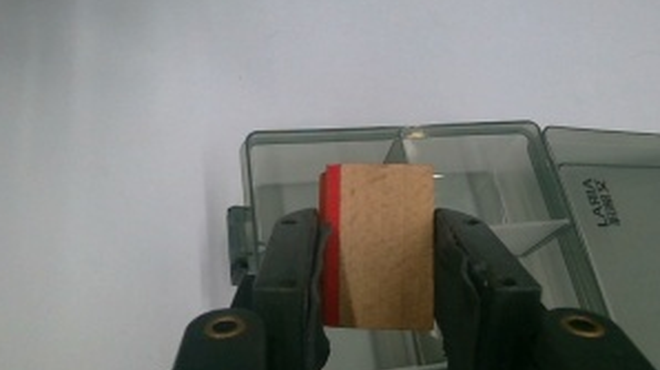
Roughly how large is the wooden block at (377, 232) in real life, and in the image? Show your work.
True size ≈ 2.9 cm
Opposite edges: (377, 165), (377, 326)
Size in the image = 326 - 165 = 161 px
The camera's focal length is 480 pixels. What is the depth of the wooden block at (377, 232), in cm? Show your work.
Distance = focal length · true size / size in the image = 480 · 2.9 / 161 = 8.6 cm
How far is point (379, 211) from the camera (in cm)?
8.7
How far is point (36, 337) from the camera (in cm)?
18.8
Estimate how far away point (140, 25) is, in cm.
25.5
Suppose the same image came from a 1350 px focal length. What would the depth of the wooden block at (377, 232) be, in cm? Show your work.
Distance = focal length · true size / size in the image = 1350 · 2.9 / 161 = 24.3 cm
